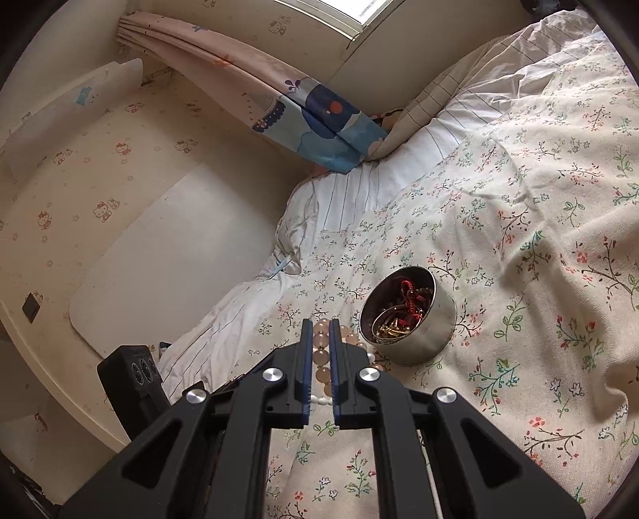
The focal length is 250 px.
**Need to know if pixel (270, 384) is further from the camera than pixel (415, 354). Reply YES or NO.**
NO

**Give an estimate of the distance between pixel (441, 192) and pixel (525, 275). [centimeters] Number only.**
27.0

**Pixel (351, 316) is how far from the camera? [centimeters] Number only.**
36.6

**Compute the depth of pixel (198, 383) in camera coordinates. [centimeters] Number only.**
46.1

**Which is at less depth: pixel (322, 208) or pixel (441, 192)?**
pixel (441, 192)

